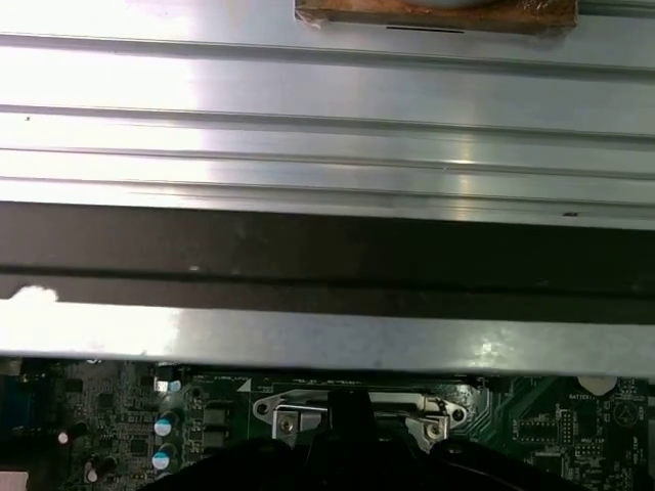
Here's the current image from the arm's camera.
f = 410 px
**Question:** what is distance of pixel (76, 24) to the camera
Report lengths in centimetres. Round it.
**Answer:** 22 centimetres.

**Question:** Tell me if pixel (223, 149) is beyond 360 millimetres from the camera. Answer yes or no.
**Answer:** No.

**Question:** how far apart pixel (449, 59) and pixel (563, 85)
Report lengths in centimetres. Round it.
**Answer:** 7 centimetres.

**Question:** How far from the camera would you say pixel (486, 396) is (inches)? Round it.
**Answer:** 8 inches.

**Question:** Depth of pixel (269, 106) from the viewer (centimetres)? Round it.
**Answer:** 23 centimetres.

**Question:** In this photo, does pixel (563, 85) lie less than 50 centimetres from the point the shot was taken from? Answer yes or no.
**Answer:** Yes.

